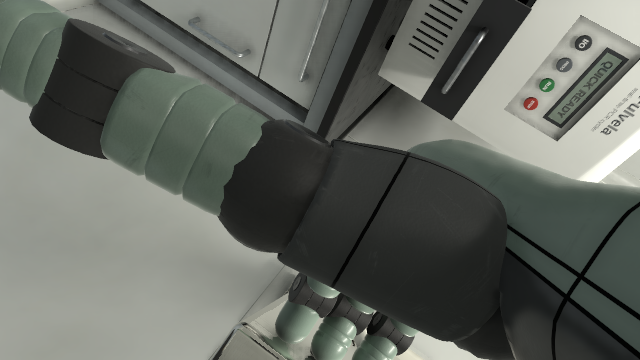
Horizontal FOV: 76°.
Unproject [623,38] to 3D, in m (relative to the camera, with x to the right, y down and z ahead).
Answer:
(0.470, -0.219, 0.634)

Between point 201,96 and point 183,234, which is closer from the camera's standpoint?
point 201,96

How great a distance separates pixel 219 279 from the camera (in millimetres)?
698

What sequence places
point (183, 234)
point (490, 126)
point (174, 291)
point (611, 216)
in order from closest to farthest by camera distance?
1. point (611, 216)
2. point (174, 291)
3. point (183, 234)
4. point (490, 126)

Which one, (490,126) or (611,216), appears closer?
(611,216)

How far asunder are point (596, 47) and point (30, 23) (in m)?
0.79

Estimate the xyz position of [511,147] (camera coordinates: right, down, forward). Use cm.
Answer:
(38.0, -6.5, 81.3)

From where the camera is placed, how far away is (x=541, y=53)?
68.8 cm

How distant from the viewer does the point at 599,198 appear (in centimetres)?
7.3

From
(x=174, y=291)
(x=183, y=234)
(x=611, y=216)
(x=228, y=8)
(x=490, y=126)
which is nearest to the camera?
(x=611, y=216)

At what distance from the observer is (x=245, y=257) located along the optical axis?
742mm

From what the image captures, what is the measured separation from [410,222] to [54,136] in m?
0.07

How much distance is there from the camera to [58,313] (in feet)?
1.92

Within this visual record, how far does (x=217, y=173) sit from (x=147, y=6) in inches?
47.83

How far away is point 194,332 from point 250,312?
0.09 m

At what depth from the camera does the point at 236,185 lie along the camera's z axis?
78mm

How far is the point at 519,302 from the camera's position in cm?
7.3

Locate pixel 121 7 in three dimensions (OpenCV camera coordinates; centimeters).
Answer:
(-51.4, -44.7, 106.1)

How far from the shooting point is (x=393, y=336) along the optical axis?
7.98 inches

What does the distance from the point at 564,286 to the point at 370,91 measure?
40.11 inches

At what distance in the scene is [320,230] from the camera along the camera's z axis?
0.252ft

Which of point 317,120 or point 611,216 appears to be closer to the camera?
point 611,216

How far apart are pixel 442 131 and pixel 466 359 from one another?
0.69 m
